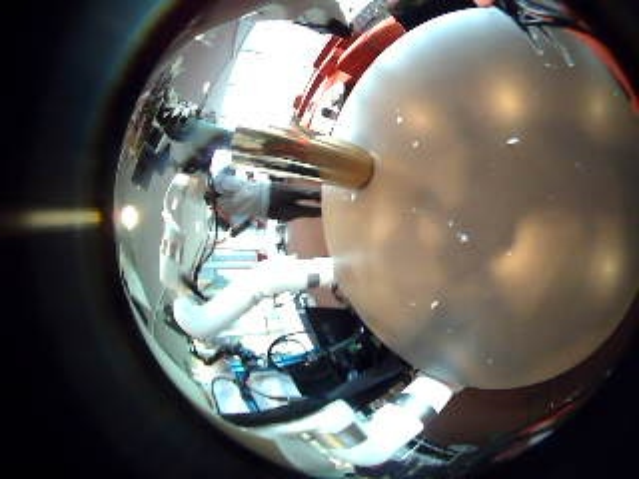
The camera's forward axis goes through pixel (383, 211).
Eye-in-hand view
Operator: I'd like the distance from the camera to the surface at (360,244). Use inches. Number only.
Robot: 13.9
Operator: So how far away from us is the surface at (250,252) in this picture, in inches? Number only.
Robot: 114.6
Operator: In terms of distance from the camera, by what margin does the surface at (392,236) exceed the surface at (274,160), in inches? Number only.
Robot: 3.4
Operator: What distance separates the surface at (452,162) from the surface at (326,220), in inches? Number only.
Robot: 16.8
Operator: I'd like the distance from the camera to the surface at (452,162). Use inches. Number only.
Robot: 8.1
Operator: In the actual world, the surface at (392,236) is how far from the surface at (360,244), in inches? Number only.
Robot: 4.2
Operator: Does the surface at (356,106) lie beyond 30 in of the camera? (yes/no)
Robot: no
